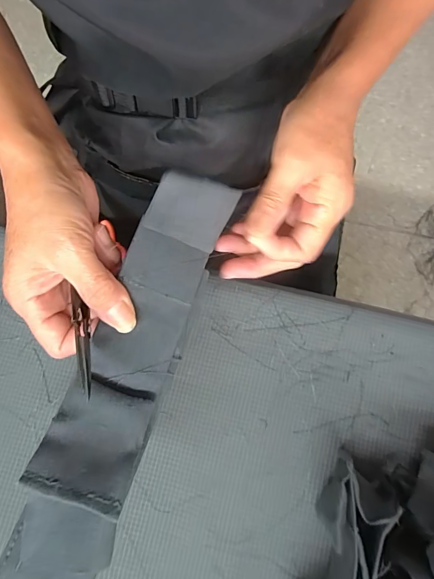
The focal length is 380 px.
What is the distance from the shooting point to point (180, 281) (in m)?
0.218

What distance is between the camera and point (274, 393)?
1.038 feet

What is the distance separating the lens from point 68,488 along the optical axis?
0.582ft

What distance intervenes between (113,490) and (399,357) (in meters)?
0.243

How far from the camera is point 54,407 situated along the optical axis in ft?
1.018

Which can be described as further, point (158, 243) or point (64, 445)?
point (158, 243)

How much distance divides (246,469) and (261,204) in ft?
0.674

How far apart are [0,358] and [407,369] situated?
33.0cm

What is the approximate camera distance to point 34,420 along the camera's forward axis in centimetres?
30.9

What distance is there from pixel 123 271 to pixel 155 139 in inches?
5.12

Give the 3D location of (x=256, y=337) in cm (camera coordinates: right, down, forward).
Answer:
(3.1, 3.7, 31.9)

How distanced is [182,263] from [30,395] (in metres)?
0.188

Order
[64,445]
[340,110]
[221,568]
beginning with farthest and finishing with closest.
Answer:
[221,568] > [340,110] > [64,445]

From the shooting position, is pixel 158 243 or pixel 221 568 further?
pixel 221 568

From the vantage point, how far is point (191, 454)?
0.312 meters

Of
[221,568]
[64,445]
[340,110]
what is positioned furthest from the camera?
[221,568]

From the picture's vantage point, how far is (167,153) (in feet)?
0.968

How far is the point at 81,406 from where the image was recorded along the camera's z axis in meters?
0.195

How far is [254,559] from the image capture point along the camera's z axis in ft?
1.011

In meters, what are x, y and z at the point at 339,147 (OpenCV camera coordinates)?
(0.070, -0.083, 0.212)

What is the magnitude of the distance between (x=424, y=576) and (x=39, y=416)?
27.5 cm

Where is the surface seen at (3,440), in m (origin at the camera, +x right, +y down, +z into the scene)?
(-0.169, 0.116, 0.308)

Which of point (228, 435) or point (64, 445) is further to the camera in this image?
point (228, 435)
